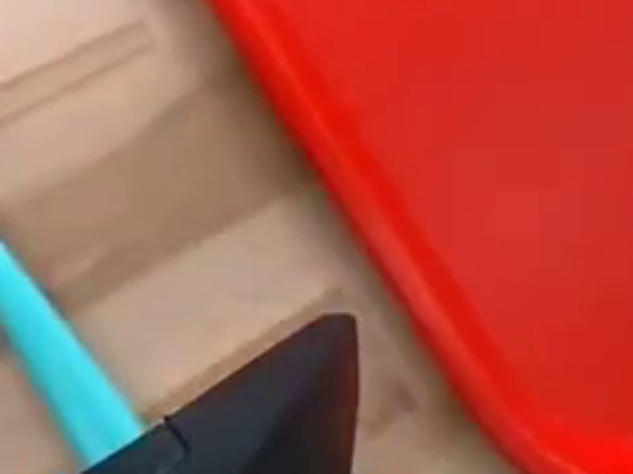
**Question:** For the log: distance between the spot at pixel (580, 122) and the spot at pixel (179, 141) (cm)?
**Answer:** About 12.9cm, straight-line.

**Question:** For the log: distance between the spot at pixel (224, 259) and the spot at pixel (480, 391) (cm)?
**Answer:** About 8.4cm, straight-line.

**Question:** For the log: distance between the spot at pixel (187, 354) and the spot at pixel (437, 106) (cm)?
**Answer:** About 10.7cm, straight-line.

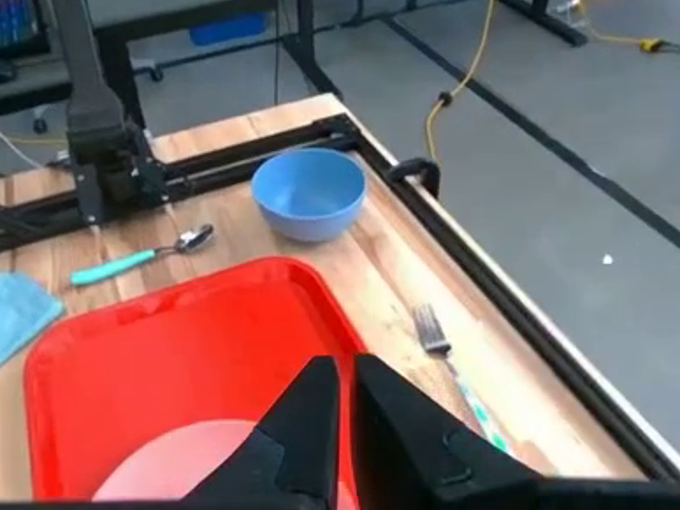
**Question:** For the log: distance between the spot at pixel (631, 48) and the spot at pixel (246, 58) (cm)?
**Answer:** About 204.7cm, straight-line.

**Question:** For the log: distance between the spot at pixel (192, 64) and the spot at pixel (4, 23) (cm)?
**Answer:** About 220.4cm, straight-line.

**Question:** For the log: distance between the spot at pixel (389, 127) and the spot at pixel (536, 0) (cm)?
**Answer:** About 150.8cm, straight-line.

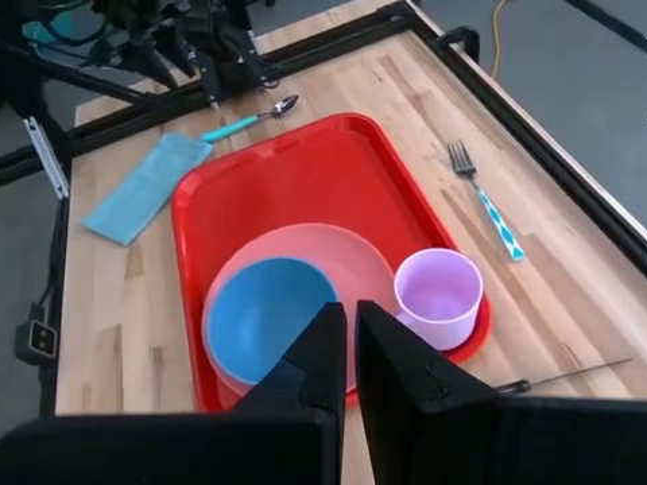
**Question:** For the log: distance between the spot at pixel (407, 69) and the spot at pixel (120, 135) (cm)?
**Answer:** About 56.6cm, straight-line.

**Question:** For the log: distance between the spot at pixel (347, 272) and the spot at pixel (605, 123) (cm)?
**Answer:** About 171.8cm, straight-line.

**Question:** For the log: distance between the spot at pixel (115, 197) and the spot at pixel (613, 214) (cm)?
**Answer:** About 74.0cm, straight-line.

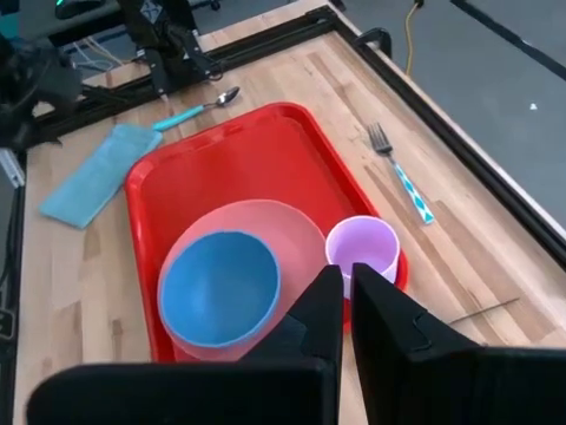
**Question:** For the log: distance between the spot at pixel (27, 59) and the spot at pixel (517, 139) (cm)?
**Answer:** About 182.3cm, straight-line.

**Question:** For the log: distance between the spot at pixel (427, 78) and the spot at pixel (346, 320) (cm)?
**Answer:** About 222.5cm, straight-line.

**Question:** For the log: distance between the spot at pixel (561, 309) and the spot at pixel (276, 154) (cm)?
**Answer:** About 47.7cm, straight-line.

